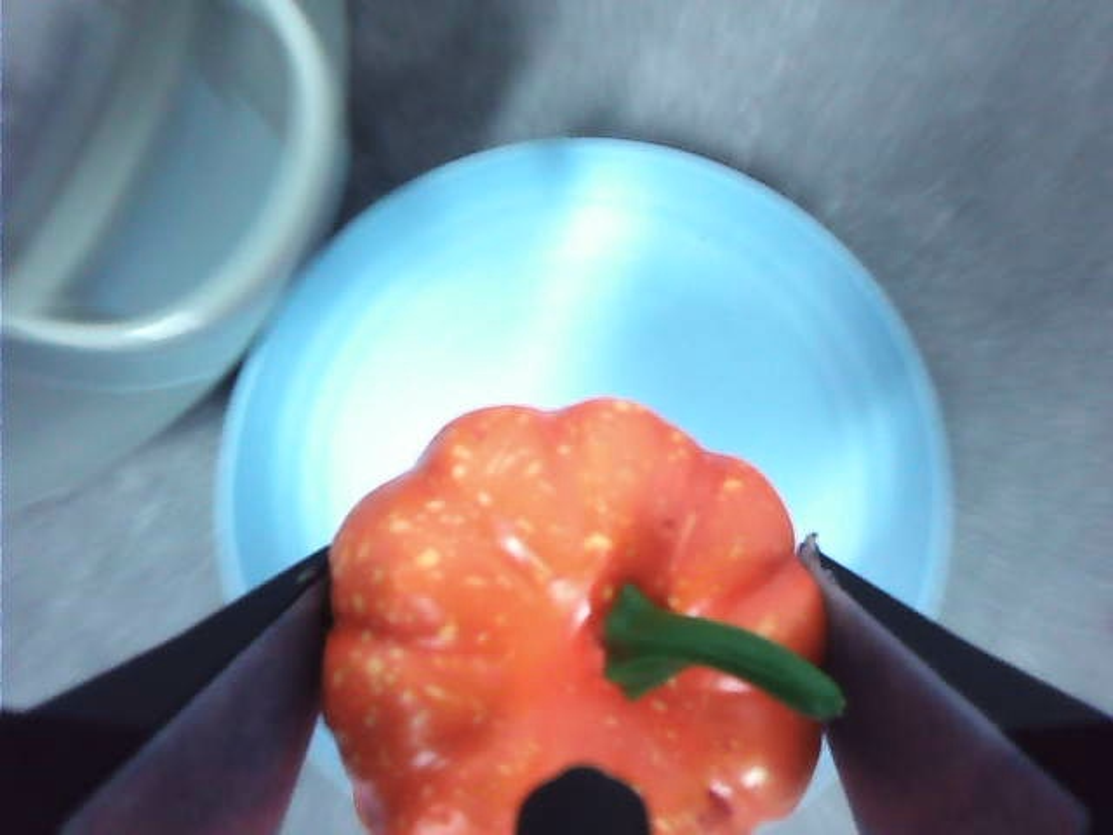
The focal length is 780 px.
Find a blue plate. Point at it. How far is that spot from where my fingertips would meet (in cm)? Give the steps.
Where the fingertips would meet: pixel (569, 566), depth ≈ 13.4 cm
Blue plate: pixel (562, 270), depth ≈ 24.6 cm
Ahead = object depth - fingertip depth = 24.6 - 13.4 = 11.2 cm
Right of the fingertips ≈ -0.2 cm
Down from the fingertips ≈ -7.1 cm
Distance = sqrt(ahead^2 + right^2 + down^2) = sqrt(11.2^2 + (-0.2)^2 + (-7.1)^2) = 13.3 cm
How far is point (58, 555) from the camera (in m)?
0.254
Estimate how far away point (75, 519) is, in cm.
25.3
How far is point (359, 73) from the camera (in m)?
0.249
